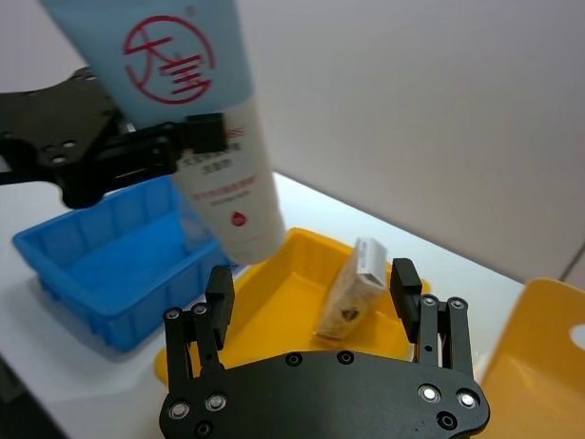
- Can you tell how much farther the camera is from the spot at (237,218) than from the tube located at (208,83)?
a. 5.5cm b. 2.9cm
- a
- How far off is the spot at (398,97) from whoever took this picture?
a. 100.3cm b. 51.1cm
- b
- please estimate depth for the spot at (353,126)
a. 37.1cm b. 57.2cm
- b
